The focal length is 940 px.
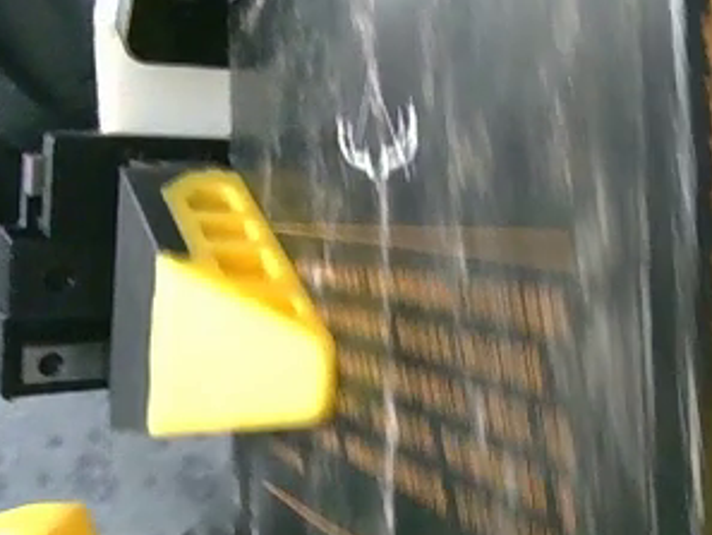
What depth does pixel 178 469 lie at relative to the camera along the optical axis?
842 mm

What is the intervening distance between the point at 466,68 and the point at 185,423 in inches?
3.21

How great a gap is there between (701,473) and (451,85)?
55 millimetres

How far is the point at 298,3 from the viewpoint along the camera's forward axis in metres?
0.16

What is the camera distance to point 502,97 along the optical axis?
102mm

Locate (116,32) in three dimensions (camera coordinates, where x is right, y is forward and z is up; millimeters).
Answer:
(-47, 185, 46)

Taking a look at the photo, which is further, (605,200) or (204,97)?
(204,97)

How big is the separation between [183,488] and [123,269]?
0.70 metres

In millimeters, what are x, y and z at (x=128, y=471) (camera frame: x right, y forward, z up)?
(-190, 827, -170)

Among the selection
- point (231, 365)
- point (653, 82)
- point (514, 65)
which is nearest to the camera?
point (653, 82)

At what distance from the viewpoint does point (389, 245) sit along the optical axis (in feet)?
0.43

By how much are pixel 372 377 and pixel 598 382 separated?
0.05 meters

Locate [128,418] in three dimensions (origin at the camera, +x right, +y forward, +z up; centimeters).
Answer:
(-3.9, 17.0, -2.6)

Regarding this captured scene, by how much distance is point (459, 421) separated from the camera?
11.5 centimetres

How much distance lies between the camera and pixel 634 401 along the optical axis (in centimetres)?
8.4

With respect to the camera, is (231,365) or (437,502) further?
(231,365)

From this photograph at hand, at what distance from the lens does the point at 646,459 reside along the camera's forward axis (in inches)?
3.27

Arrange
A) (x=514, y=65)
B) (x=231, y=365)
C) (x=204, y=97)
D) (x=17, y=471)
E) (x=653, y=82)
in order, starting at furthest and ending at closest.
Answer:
(x=17, y=471), (x=204, y=97), (x=231, y=365), (x=514, y=65), (x=653, y=82)

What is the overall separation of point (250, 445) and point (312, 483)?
3.0 cm

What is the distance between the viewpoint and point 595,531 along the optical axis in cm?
9.1

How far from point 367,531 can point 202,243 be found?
0.189 feet

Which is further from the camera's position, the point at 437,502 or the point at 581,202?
the point at 437,502

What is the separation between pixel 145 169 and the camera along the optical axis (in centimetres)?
18.3
